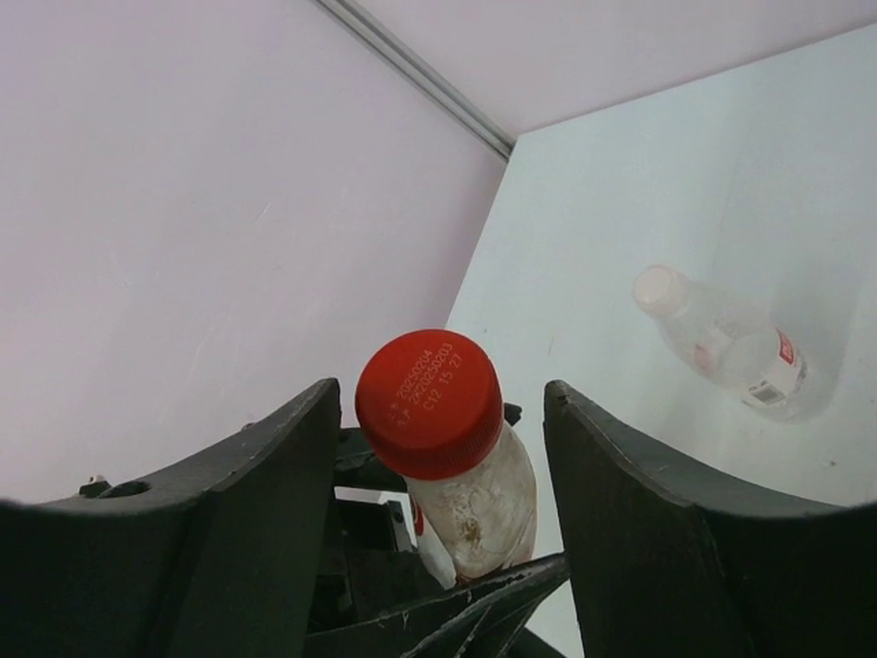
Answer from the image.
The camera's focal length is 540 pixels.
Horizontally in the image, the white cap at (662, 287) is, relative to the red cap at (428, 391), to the right.
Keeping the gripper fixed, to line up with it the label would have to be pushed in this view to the left.
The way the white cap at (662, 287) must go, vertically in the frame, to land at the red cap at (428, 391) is down.
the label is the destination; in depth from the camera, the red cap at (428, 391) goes farther
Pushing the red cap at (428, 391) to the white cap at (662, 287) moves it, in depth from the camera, farther
